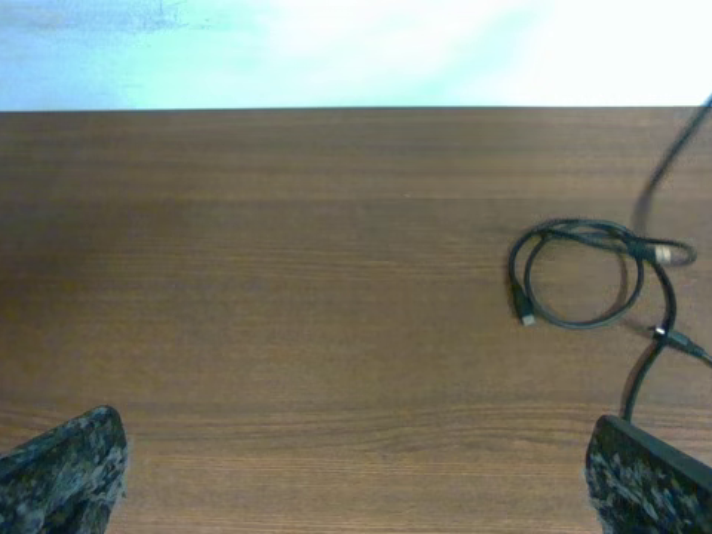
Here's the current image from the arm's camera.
### How far left or right should I steer the arm to line up with the small plug at (521, 301) (millimeters)? Just the number. Use signs: + is right.
157

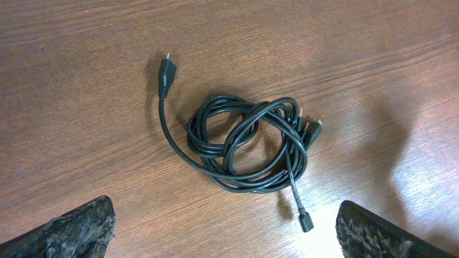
### How far left or right should I steer the arm to line up with the small plug at (168, 68) (millimeters)? Just the number. Positive means right.
-71

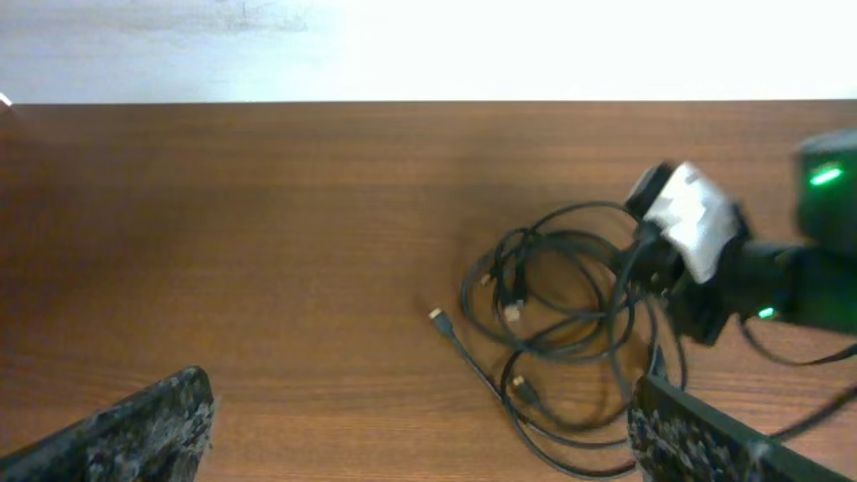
### How far left or right should I steer the arm to line up with the small plug at (525, 392) (millimeters)? Just the number. Count right as positive.
95

